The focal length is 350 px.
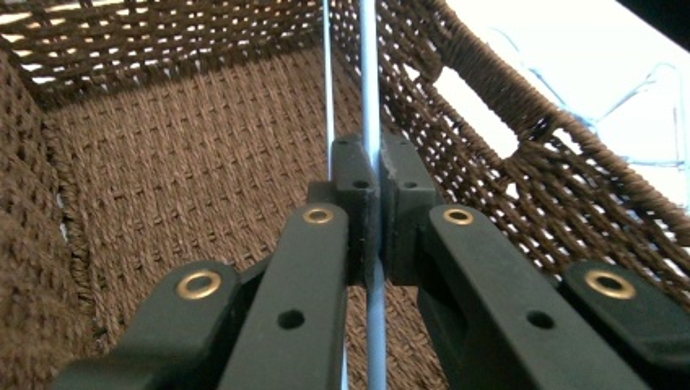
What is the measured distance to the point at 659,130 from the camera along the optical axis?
403mm

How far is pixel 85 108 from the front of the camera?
0.841 feet

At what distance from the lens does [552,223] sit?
0.21 metres

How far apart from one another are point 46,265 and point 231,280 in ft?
0.49

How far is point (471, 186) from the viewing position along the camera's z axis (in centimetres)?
25.4

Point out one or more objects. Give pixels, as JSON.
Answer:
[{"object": "wire", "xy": [370, 98]}]

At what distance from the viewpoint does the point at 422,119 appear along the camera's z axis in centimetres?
27.3

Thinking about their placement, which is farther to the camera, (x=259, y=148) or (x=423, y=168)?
(x=259, y=148)

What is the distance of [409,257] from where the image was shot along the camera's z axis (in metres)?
0.09

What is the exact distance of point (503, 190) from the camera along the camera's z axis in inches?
9.17

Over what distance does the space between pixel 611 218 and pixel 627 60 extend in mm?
423

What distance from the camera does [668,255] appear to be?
0.17m

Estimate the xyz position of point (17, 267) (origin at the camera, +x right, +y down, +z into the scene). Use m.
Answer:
(-0.122, 0.027, 0.131)

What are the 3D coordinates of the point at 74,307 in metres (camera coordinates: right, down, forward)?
(-0.136, 0.057, 0.176)

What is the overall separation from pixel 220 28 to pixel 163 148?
117 mm

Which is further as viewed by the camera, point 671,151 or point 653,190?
point 671,151

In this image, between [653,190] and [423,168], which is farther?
[653,190]

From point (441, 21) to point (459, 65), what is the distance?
1.26 inches
